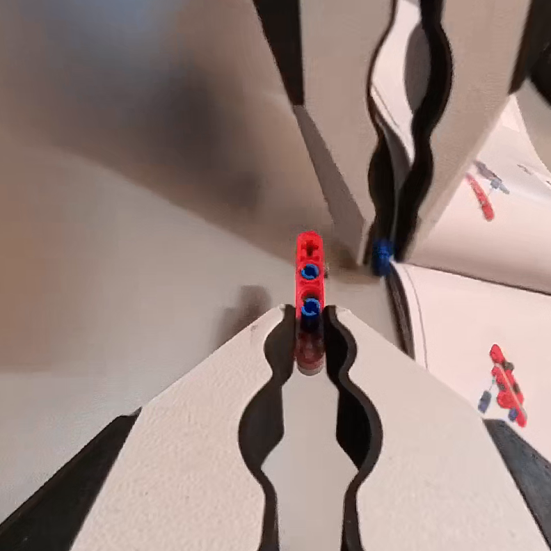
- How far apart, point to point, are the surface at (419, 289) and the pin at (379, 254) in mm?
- 21 mm
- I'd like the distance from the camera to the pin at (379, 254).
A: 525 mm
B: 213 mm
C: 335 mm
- B: 213 mm
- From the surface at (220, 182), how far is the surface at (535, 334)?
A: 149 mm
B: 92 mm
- A: 149 mm
